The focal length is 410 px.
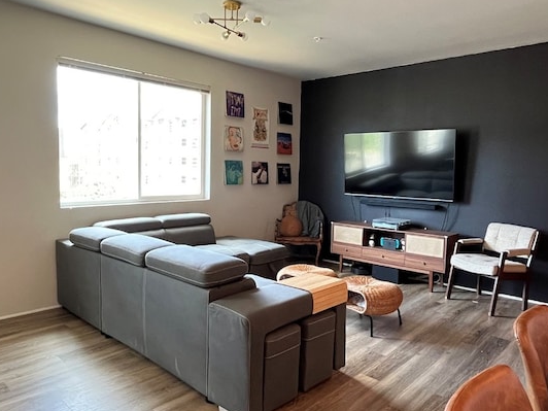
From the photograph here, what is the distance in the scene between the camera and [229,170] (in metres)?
5.03

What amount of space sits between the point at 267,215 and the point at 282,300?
3.46 m

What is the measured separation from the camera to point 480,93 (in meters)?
4.43

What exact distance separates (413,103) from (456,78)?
0.54 meters

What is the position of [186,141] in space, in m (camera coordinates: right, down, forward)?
(-1.01, -0.74, 4.70)

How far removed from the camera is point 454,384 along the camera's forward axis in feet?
8.35

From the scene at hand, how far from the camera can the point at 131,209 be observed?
4.10 m

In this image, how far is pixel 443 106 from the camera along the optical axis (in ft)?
15.4

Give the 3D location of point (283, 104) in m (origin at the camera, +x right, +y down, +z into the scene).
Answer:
(0.13, -1.41, 5.71)

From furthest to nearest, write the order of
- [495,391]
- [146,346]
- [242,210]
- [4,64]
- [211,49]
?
[242,210]
[211,49]
[4,64]
[146,346]
[495,391]

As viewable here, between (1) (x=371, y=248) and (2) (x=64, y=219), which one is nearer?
(2) (x=64, y=219)

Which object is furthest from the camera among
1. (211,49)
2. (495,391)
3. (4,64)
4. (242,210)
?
(242,210)

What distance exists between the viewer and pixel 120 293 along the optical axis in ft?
9.09

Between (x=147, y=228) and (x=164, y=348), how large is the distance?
1.68 m

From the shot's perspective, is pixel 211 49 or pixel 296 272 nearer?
pixel 296 272

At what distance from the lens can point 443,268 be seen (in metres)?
4.38

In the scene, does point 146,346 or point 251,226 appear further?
point 251,226

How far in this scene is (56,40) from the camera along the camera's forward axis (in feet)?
11.3

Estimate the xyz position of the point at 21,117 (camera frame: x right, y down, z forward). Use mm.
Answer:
(-2074, -718, 3299)

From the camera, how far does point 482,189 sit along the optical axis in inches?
176

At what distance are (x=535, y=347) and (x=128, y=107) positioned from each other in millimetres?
3943

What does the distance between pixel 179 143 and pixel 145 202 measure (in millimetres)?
816

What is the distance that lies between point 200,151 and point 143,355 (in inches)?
104
